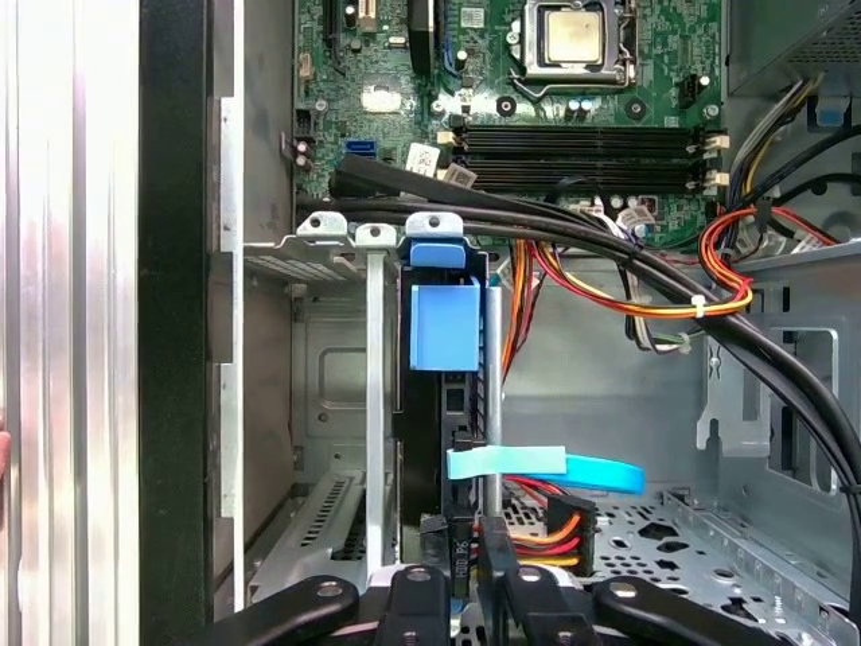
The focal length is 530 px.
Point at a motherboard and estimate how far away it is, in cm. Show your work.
Position in the image: (525, 93)
Edge pixels: (296, 123), (720, 123)
Apparent size = 720 − 296 = 424 px
Physical size ≈ 24.3 cm
Depth = focal length × physical size / apparent size = 530 × 24.3 / 424 = 30.4 cm
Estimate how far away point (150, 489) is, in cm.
14.5
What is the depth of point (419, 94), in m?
0.302
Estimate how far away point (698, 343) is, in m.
0.318
